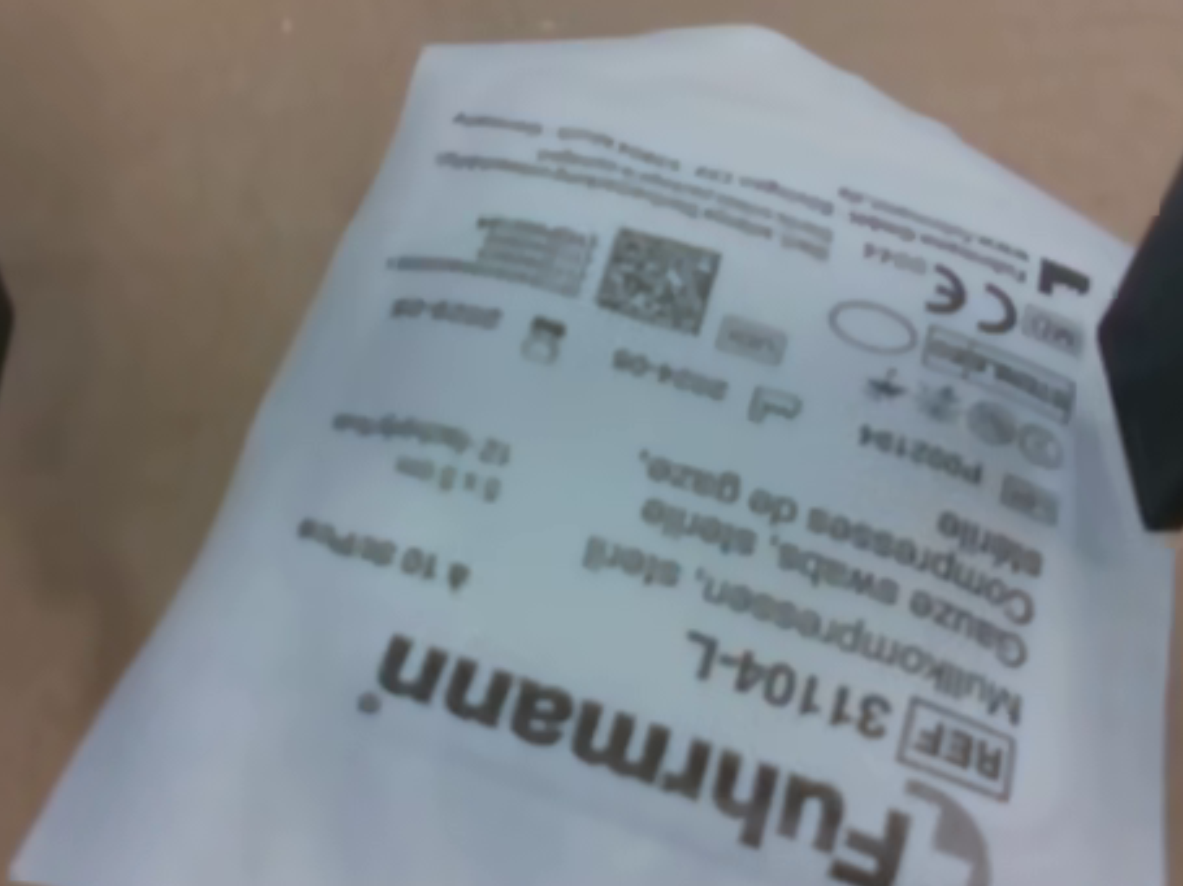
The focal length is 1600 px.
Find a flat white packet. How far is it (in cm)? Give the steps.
Location: (677, 640)
Endpoints: (262, 410), (1162, 717)
Span in pixels = √((1162 - 262)² + (717 - 410)²) = 951 px
Physical span ≈ 7.0 cm
Depth = focal length × physical span / span in pixels = 1600 × 7.0 / 951 = 11.8 cm
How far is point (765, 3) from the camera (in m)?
0.184
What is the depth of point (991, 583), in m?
0.115
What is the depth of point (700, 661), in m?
0.109
